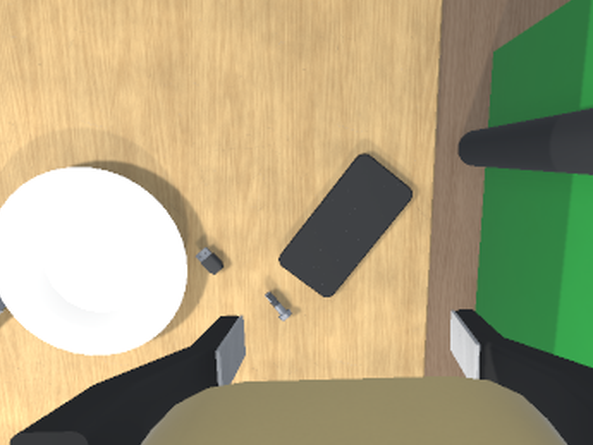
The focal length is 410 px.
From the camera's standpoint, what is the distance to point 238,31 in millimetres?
407

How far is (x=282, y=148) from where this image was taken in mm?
420

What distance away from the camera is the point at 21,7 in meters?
0.426

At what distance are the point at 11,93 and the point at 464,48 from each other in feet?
3.011

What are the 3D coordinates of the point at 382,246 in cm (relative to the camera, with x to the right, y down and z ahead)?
(9.3, 2.6, 42.5)

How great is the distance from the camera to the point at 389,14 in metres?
0.389

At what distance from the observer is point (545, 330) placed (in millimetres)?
691

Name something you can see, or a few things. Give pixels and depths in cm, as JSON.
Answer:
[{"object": "bolt", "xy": [279, 306], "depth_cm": 43.7}, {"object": "plate", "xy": [88, 262], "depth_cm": 45.6}, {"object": "phone", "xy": [346, 225], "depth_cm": 41.8}, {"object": "plug", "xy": [210, 262], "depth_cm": 43.6}]

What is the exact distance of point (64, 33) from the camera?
42.5cm

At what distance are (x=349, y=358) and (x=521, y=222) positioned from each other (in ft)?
1.811

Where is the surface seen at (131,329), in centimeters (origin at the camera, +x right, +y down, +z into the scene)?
(-16.7, 11.2, 45.3)

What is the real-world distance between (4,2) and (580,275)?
2.568 feet

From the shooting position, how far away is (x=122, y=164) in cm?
44.0

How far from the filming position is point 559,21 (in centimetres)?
66.1
